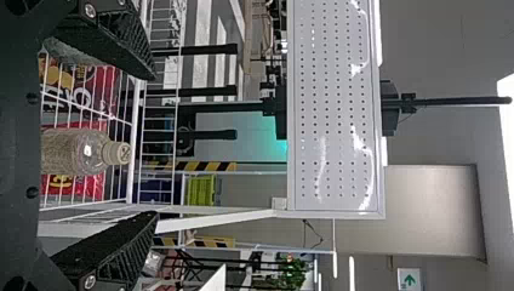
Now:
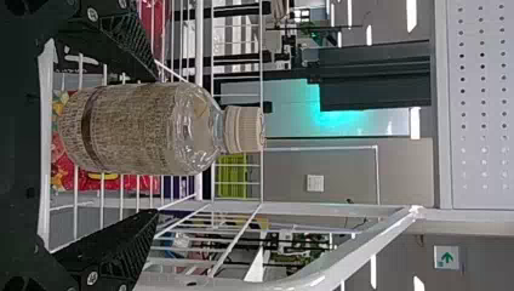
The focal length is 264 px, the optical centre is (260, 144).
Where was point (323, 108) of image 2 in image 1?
[278, 137]
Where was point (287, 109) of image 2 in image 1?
[255, 136]
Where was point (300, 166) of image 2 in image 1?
[265, 189]
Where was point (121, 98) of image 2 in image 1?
[55, 138]
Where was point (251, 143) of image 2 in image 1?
[116, 160]
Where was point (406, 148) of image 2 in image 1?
hidden
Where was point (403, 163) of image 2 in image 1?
hidden
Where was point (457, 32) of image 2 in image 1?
[301, 94]
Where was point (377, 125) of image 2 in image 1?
hidden
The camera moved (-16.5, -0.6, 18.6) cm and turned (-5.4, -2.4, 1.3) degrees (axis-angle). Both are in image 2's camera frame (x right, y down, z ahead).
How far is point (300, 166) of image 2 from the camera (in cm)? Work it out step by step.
In image 1: (265, 189)
Lens distortion: small
Without the rotation = (265, 189) rotated by (5.4, 2.4, -1.3) degrees = (277, 164)
Disparity in x = 277 - 300 = -23 px
Pixels from centre = 277 - 260 = 17 px
Depth = (focal length * move right - pixels from centre * move ahead) / disparity = (264 * (-16.5) - 17 * 18.6) / (-23) = (-4356 - 316.2) / (-23) = -4672.2 / (-23) = 203.1 cm
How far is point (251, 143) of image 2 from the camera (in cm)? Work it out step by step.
In image 1: (116, 160)
Lens distortion: small
Without the rotation = (116, 160) rotated by (5.4, 2.4, -1.3) degrees = (130, 138)
Disparity in x = 130 - 251 = -121 px
Pixels from centre = 130 - 260 = -130 px
Depth = (focal length * move right - pixels from centre * move ahead) / disparity = (264 * (-16.5) - (-130) * 18.6) / (-121) = (-4356 - (-2418)) / (-121) = -1938 / (-121) = 16.0 cm
